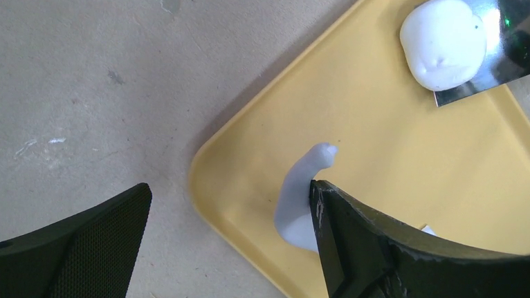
**Question:** Could you work out how far sideways the hand has to go to line up with the yellow tray at (435, 164)?
**Answer:** 6.0 inches right

**Question:** Tool tip moves 5 inches along its heading. Still short of the yellow tray at (435, 164) afterwards?
**Answer:** no

